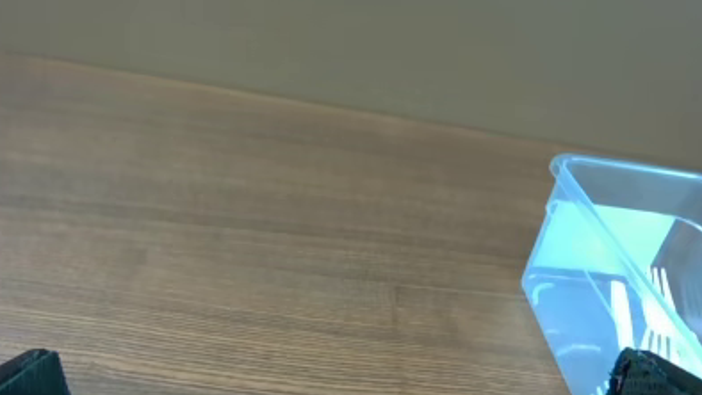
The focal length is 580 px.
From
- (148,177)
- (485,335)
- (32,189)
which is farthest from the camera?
(148,177)

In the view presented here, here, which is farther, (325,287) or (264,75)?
(264,75)

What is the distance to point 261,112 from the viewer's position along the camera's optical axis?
57.8cm

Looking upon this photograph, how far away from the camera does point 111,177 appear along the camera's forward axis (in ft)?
1.42

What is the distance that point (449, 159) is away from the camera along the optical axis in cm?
57.4

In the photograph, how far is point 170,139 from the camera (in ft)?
1.63

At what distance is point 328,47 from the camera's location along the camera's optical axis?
597 millimetres

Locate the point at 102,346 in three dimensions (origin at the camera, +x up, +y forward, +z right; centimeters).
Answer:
(-7.8, 30.4, -13.0)

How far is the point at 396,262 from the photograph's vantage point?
41.6 cm

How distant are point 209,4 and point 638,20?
17.13 inches

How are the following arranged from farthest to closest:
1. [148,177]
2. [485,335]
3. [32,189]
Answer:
[148,177]
[32,189]
[485,335]

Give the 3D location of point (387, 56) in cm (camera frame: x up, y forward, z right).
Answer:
(14.9, 60.2, 3.8)

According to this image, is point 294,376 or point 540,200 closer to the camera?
point 294,376

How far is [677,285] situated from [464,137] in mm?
264

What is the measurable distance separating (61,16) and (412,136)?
0.38 metres

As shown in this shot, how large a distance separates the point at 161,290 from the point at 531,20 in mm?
447

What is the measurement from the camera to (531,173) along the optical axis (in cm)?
58.3

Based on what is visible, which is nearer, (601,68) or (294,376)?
(294,376)

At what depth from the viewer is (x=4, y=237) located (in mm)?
358

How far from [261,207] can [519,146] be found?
0.33m

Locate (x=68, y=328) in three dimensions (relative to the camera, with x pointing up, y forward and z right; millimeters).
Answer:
(-70, 309, -151)

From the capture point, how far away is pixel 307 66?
608 millimetres
